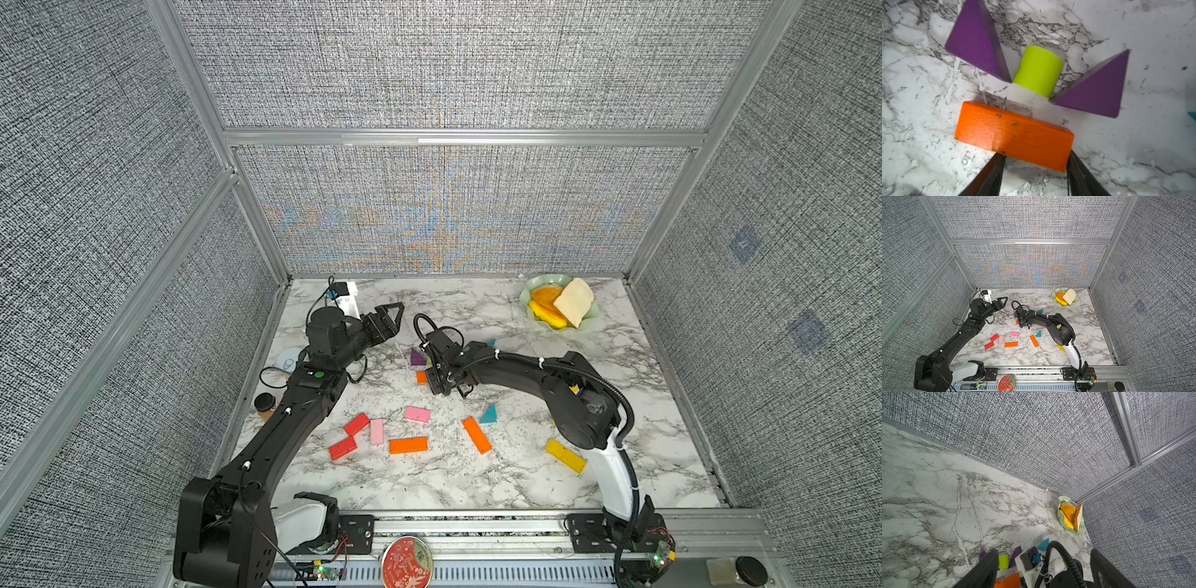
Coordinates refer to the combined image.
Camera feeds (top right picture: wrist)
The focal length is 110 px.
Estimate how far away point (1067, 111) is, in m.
0.10
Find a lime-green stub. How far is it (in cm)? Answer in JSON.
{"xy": [1038, 69], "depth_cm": 8.0}
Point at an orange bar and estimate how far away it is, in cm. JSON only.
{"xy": [1014, 134], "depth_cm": 8.2}
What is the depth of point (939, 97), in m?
0.10
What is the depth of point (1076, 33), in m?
0.10
